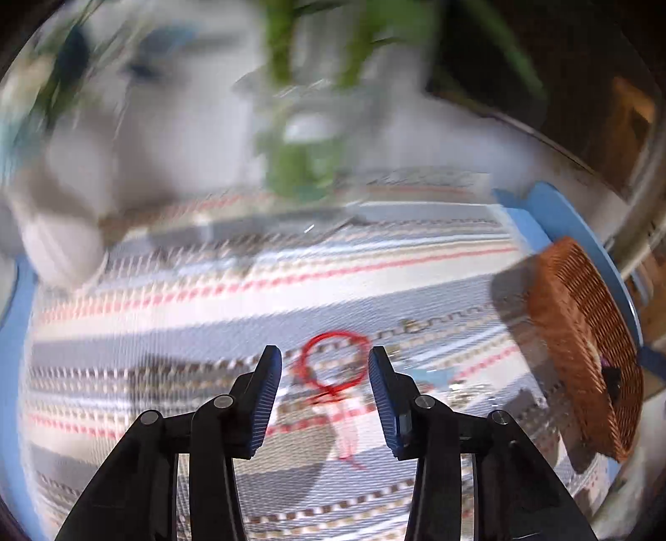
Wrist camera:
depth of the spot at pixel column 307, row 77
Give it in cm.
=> Close to 15.7 centimeters.
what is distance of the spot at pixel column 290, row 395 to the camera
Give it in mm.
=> Close to 168 millimeters.
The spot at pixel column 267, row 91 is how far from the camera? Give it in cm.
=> The spot at pixel column 267, row 91 sits about 21.3 centimeters away.
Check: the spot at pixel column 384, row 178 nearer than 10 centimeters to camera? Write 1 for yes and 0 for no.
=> 0
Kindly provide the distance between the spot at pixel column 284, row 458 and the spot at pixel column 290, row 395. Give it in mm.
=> About 48 millimeters, straight-line.
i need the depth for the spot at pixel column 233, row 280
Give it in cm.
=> About 21.7 centimeters from the camera.
